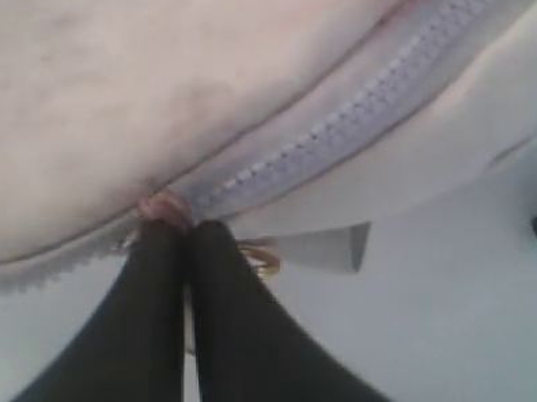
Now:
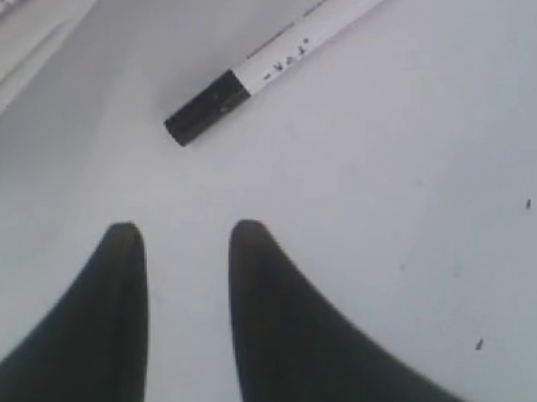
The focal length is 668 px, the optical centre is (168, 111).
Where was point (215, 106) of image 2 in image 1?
out of view
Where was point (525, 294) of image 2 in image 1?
out of view
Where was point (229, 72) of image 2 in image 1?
out of view
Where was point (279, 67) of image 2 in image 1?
out of view
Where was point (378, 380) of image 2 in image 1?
on the gripper
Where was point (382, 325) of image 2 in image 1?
out of view
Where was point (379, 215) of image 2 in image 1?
out of view
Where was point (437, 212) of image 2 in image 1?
out of view
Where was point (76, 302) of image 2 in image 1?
on the gripper
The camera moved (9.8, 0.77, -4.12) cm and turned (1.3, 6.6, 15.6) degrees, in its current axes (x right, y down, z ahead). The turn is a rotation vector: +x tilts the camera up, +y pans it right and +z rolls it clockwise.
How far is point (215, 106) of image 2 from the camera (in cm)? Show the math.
In image 1: out of view, so can't triangulate
Estimated depth ≈ 25.8 cm
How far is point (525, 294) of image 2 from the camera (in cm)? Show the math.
In image 1: out of view, so can't triangulate
Estimated depth ≈ 25.1 cm
